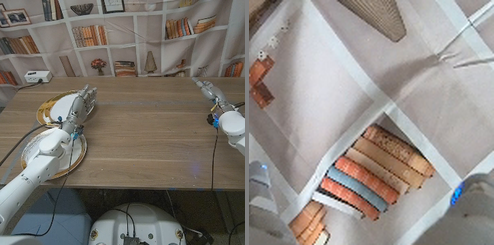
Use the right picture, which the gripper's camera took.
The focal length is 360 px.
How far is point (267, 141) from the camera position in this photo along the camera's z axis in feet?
1.717

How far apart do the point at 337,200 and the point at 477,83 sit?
0.824 feet

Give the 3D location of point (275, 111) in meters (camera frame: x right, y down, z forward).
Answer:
(-0.142, -0.016, 0.521)

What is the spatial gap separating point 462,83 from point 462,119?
47mm

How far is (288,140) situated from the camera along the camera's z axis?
52.4 cm

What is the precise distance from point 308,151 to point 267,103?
3.55 inches

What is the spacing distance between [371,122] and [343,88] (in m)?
0.062

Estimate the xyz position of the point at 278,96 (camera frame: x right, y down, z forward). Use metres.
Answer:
(-0.136, -0.036, 0.519)

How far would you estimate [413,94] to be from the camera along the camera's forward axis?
1.848 feet

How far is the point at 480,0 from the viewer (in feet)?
1.888

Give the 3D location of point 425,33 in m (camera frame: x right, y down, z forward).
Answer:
(0.068, -0.118, 0.572)

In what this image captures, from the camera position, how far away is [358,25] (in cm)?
54.7

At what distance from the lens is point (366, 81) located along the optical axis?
0.561 m

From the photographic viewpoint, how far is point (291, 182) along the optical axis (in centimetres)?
52.5

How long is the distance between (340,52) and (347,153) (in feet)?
0.455

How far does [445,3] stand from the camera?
56.8 cm

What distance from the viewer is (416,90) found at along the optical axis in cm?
56.5
